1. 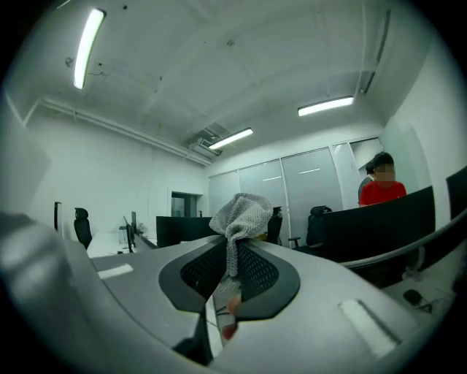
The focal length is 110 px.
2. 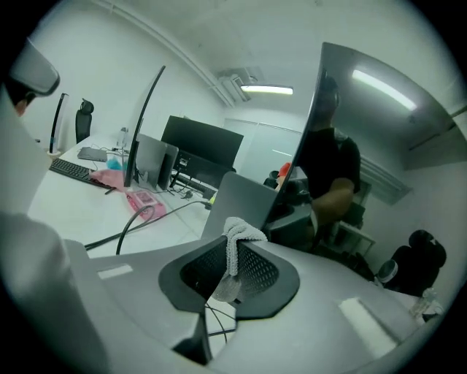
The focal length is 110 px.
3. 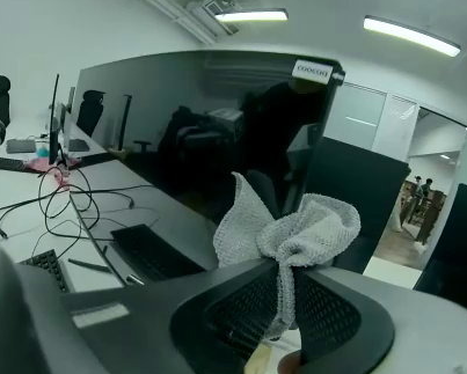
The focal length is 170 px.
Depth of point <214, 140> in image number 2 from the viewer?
Somewhere near 67 cm.
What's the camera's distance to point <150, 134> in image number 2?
Around 192 cm.
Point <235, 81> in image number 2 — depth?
218 cm from the camera.
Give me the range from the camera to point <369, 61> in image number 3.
The depth is 161 cm.
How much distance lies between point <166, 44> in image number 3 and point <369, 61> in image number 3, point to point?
That's roughly 346 cm.
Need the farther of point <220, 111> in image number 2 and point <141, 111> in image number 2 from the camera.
Point <220, 111> in image number 2 is farther.
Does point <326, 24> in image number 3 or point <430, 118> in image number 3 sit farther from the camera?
Point <326, 24> in image number 3.
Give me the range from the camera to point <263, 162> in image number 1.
Estimated at 269 cm.
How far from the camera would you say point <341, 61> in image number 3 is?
I'd estimate 184 cm.
